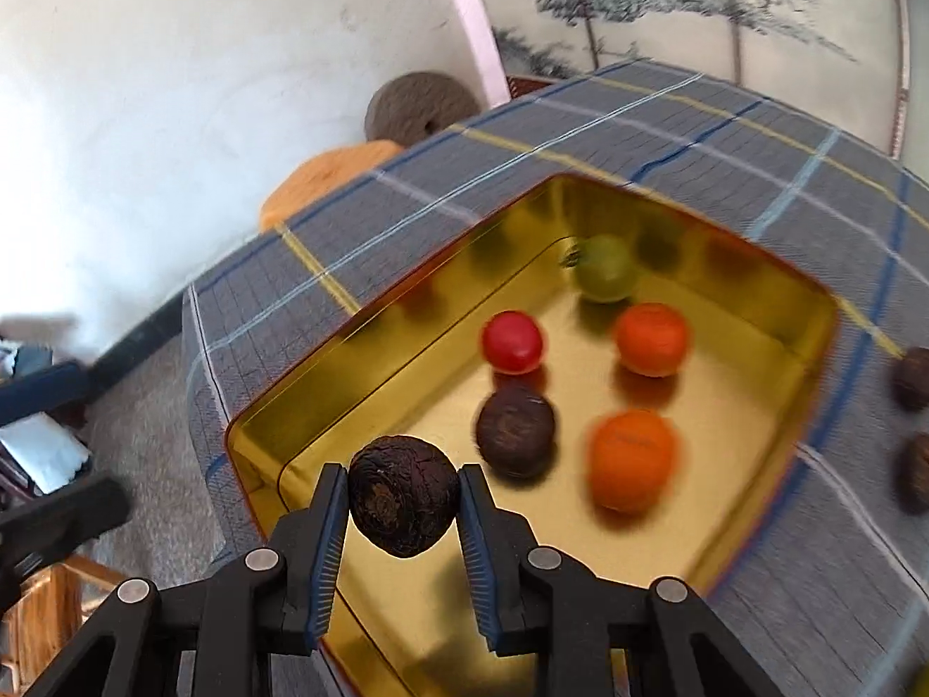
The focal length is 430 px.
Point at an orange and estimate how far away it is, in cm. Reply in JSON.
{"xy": [631, 448], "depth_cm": 13.3}
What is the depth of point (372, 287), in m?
0.288
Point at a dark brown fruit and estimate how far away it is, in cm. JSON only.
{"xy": [404, 486], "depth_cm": 11.0}
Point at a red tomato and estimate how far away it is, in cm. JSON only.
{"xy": [509, 337], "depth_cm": 19.0}
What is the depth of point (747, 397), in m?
0.152
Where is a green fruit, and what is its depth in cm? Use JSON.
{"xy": [607, 267], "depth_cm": 19.2}
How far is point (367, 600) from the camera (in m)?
0.163
